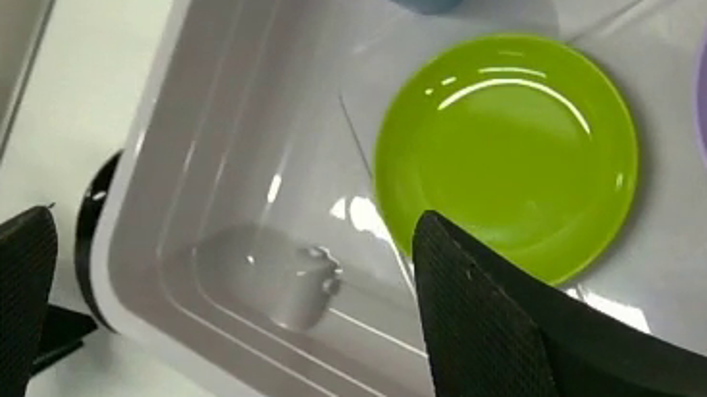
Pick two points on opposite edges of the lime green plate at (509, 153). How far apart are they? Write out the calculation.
True size: about 14.8 cm
Opposite edges: (380, 128), (637, 178)
Size in pixels = sqrt((637 - 380)^2 + (178 - 128)^2) = 262 px
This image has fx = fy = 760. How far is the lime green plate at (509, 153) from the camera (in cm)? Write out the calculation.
Depth = focal length * true size / size in pixels = 760 * 14.8 / 262 = 42.9 cm
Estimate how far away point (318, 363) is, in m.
0.45
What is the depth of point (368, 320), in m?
0.47
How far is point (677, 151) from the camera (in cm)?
38.9
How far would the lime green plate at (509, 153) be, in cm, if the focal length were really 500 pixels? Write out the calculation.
Depth = focal length * true size / size in pixels = 500 * 14.8 / 262 = 28.2 cm
